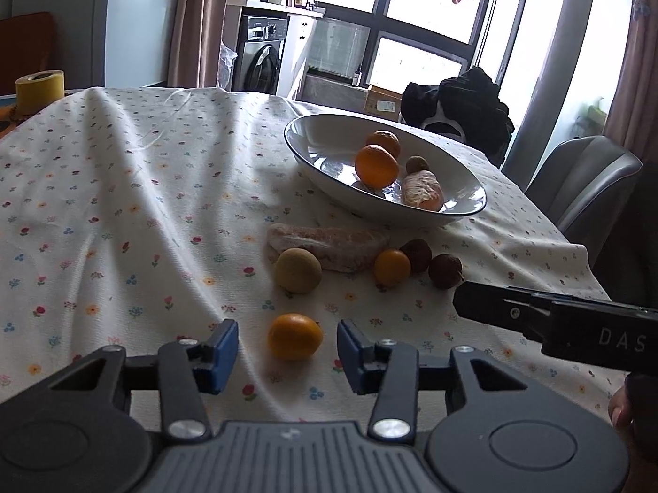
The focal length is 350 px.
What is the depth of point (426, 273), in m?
0.24
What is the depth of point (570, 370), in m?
0.18
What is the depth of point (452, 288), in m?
0.24
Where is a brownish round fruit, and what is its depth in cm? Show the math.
Location: (298, 270)
Edges: (273, 271), (321, 271)
Apparent span = 321 - 273 = 48 px
True span ≈ 2.8 cm
Distance = focal length * true span / apparent span = 350 * 2.8 / 48 = 20.4 cm
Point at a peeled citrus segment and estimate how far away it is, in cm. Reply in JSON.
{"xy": [329, 248], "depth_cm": 22.1}
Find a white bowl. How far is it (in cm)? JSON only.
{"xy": [321, 137], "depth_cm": 36.1}
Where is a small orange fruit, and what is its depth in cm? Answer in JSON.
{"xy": [296, 337], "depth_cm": 16.4}
